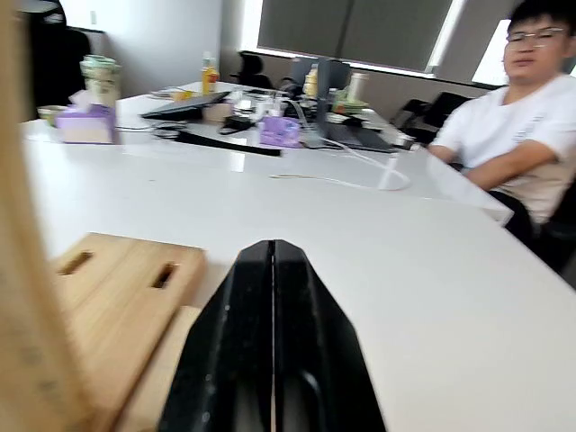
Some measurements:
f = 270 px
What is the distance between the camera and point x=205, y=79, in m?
~1.150 metres.
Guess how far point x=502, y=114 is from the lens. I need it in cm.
~93.7 centimetres.
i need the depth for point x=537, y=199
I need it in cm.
~97.4 centimetres.
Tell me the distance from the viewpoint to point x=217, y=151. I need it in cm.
~67.8 centimetres.
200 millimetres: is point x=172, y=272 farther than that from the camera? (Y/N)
Y.
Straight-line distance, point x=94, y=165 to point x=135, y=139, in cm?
~19.1 centimetres.
